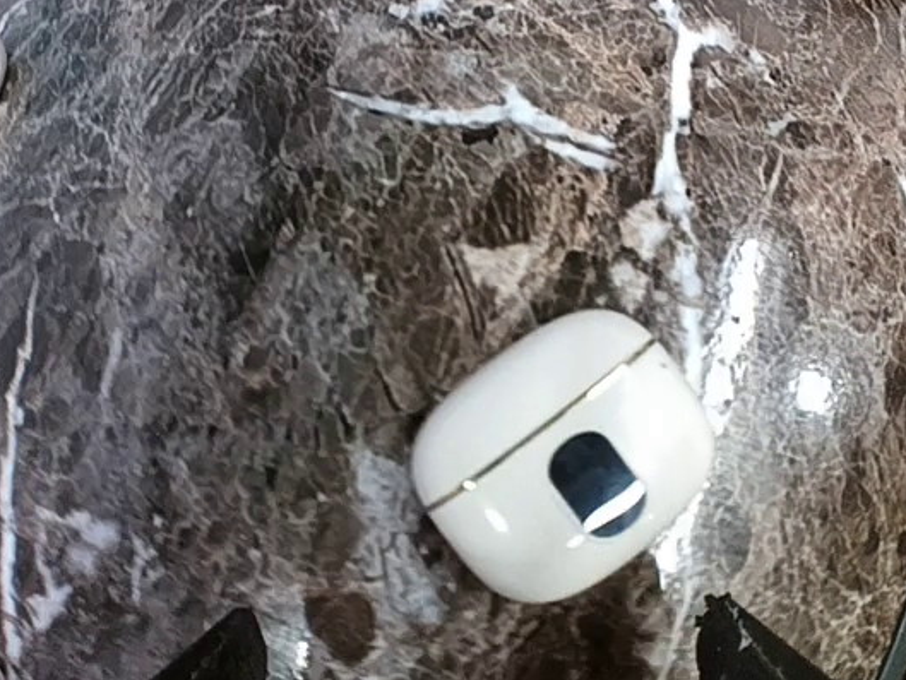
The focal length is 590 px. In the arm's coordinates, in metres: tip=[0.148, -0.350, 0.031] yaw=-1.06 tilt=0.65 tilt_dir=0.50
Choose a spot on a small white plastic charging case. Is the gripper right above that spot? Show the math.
Small white plastic charging case: pixel (562, 456)
Going straight down, the gripper lands at: (484, 612)
Gap right in the picture ~ 0.013 m
Gap up in the picture ~ 0.033 m
Picture right, in the arm's axes = (cos(yaw), sin(yaw)) = (cos(-1.06), sin(-1.06)) = (0.489, -0.872)
Picture up, in the arm's axes = (-sin(yaw), cos(yaw)) = (0.872, 0.489)
Move = gap right * picture right + gap up * picture up = 0.013 * (0.489, -0.872) + 0.033 * (0.872, 0.489) = (0.035, 0.005) m
Goal = tip + move = (0.148, -0.350) + (0.035, 0.005) = (0.183, -0.345) m
Distance to move = sqrt(0.035**2 + 0.005**2) = 0.035 m
Lined up (within 0.02 m)? 0.035 >= 0.02, so no
